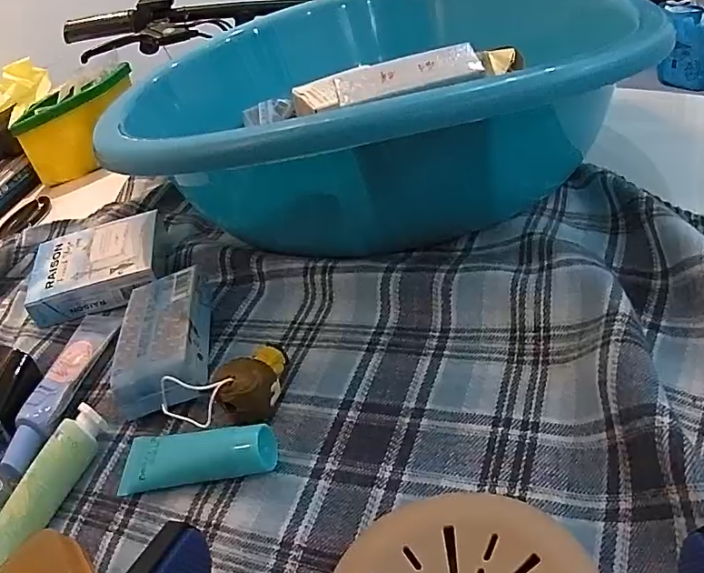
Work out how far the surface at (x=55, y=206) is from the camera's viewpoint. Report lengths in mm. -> ~515 mm
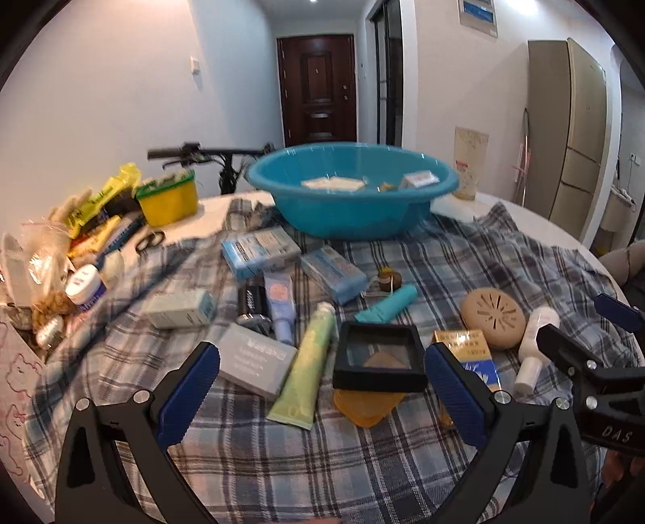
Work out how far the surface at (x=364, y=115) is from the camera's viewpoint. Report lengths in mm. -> ~3083 mm
